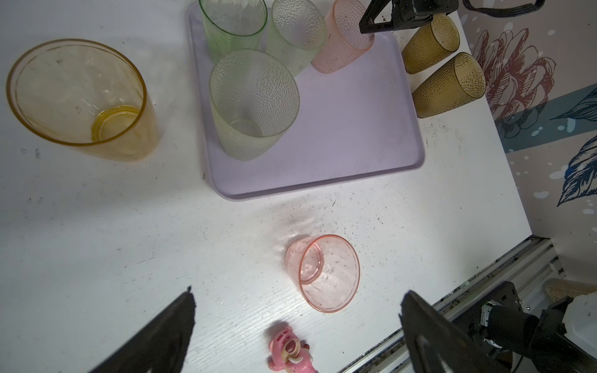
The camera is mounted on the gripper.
For a two-finger grasp, how wide is the amber-yellow tumbler seen at (455,86)? Answer in a sentence.
The real width of the amber-yellow tumbler seen at (455,86) is roughly 6.7 centimetres.
How far off is the small frosted tumbler seen at (322,260) from the tray seen at (353,136)? Answer in a sentence.
The distance of the tray seen at (353,136) from the small frosted tumbler seen at (322,260) is about 19.5 centimetres.
